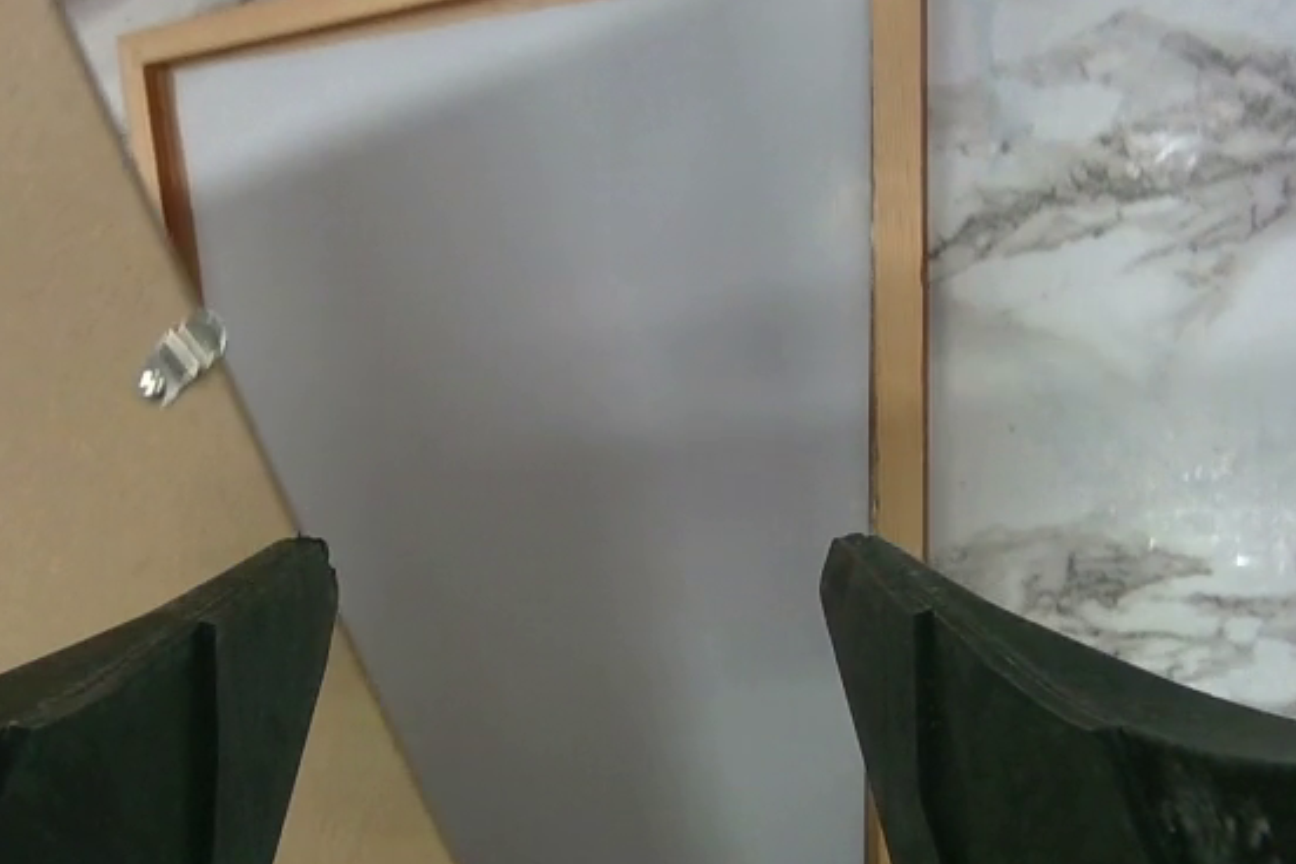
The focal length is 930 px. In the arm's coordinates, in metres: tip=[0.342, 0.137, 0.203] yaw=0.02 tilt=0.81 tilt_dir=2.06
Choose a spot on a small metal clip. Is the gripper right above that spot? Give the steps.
Small metal clip: at (191, 351)
Going straight down, the gripper lands at: (835, 413)
Offset right in the picture ~ -0.062 m
Offset up in the picture ~ 0.034 m
Picture right, in the arm's axes = (cos(yaw), sin(yaw)) = (cos(0.02), sin(0.02)) = (1.000, 0.020)
Picture up, in the arm's axes = (-sin(yaw), cos(yaw)) = (-0.020, 1.000)
Move = offset right * picture right + offset up * picture up = -0.062 * (1.000, 0.020) + 0.034 * (-0.020, 1.000) = (-0.063, 0.033) m
Goal = tip + move = (0.342, 0.137) + (-0.063, 0.033) = (0.279, 0.170) m
Length of the move = sqrt((-0.063)**2 + 0.033**2) = 0.071 m
Lined up (within 0.02 m)? 0.071 >= 0.02, so no
